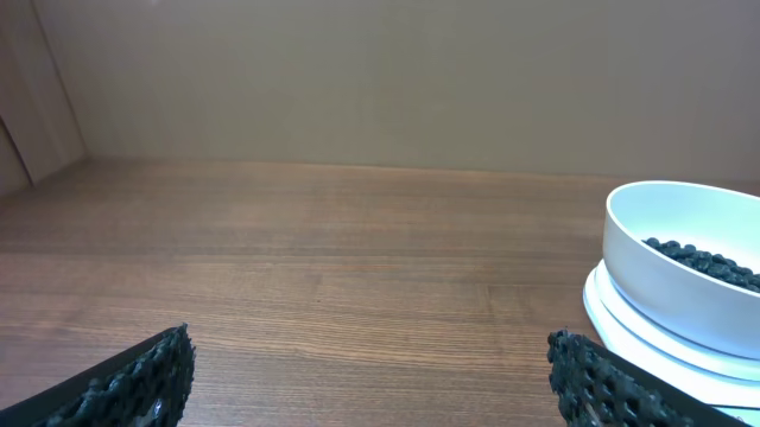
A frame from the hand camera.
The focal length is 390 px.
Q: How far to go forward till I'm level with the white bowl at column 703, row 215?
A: 23.7 cm along the approach axis.
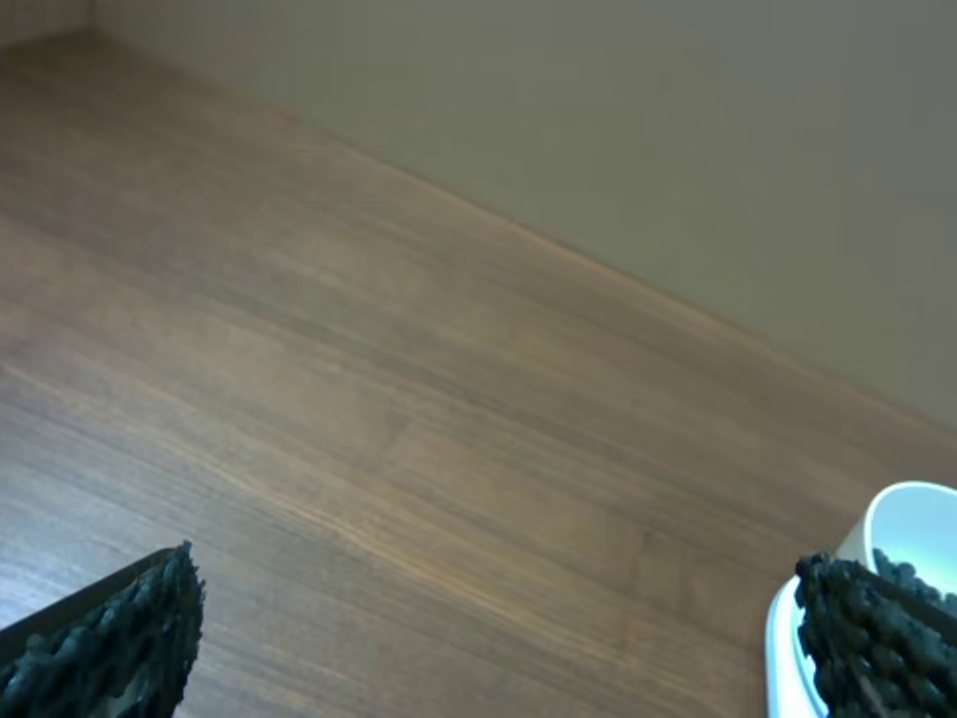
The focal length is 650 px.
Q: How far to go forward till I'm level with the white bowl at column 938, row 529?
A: 22.2 cm along the approach axis.
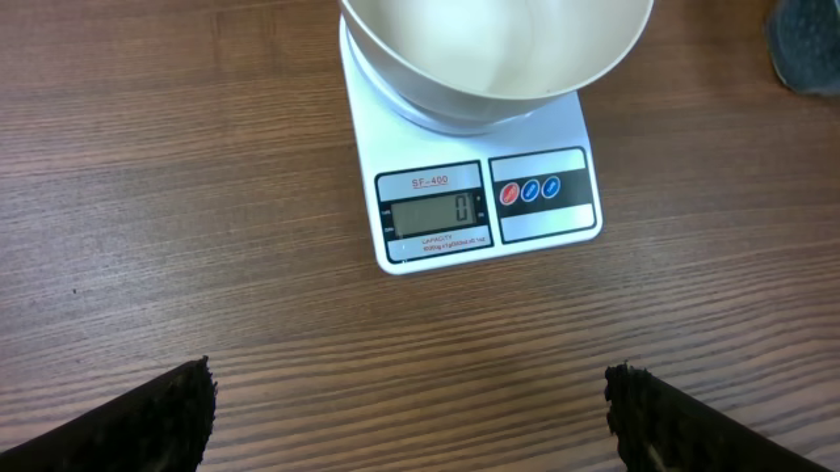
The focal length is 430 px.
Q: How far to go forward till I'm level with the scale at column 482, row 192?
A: 18.3 cm along the approach axis.
